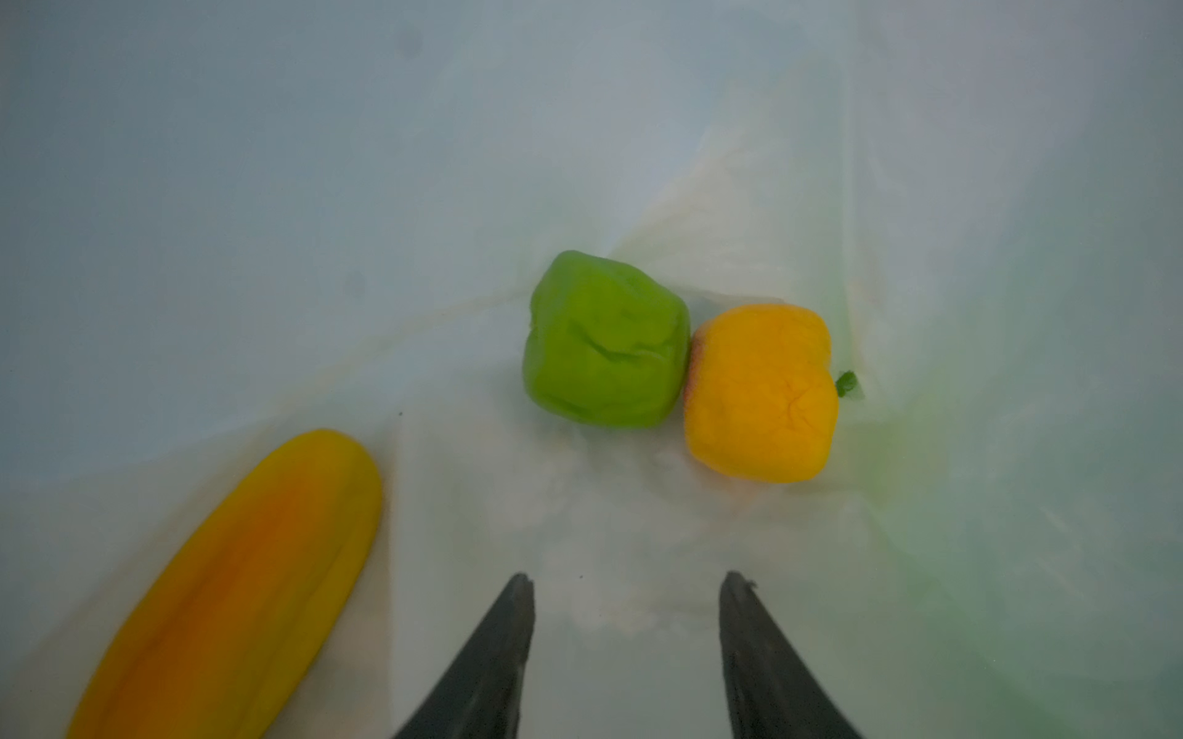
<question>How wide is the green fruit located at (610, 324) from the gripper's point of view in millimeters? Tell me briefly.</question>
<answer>The green fruit located at (610, 324) measures 66 mm across.</answer>
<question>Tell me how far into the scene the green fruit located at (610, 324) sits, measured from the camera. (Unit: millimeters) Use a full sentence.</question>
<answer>Along the camera's viewing axis, the green fruit located at (610, 324) is 162 mm out.</answer>
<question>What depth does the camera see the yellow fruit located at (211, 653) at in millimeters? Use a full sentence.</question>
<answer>Seen from the camera, the yellow fruit located at (211, 653) lies at a depth of 142 mm.</answer>
